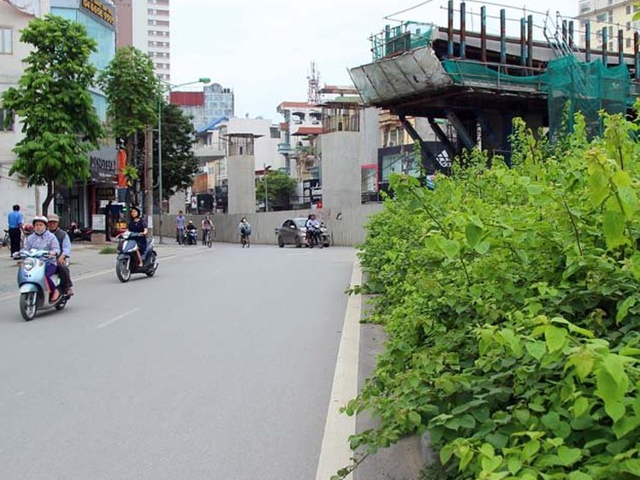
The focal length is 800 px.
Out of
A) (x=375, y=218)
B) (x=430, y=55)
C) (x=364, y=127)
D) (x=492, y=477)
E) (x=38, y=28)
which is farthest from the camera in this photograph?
(x=364, y=127)

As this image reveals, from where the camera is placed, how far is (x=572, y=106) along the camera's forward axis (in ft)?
81.1

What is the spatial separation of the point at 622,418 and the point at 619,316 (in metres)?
0.64

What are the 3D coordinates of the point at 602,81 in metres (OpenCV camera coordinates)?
(9.47, -5.31, 26.34)

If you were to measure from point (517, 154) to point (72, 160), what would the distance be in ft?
53.2

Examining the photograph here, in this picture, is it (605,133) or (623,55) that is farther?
(623,55)

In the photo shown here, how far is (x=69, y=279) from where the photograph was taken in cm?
1330

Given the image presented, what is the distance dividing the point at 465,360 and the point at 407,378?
39 centimetres

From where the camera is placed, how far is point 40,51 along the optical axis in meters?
24.0

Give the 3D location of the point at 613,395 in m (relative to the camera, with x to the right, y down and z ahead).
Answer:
(0.82, 0.44, 2.19)

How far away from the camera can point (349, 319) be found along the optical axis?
38.1 feet

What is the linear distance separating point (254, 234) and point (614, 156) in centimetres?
5313

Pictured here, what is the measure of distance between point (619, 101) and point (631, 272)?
2534 cm

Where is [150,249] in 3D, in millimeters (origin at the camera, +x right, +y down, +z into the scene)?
(-3949, 224, 19069)

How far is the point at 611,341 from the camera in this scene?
10.4ft

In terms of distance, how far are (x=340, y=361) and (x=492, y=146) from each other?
31976mm

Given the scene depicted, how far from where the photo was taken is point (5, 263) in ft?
82.1

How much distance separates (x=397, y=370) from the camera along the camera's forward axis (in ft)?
14.7

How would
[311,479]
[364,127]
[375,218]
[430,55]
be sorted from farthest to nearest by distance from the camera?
1. [364,127]
2. [430,55]
3. [375,218]
4. [311,479]

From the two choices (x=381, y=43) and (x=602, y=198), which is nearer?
(x=602, y=198)

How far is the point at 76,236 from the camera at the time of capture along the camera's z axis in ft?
133

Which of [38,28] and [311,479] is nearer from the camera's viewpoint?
[311,479]

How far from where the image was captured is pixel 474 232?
3459 mm
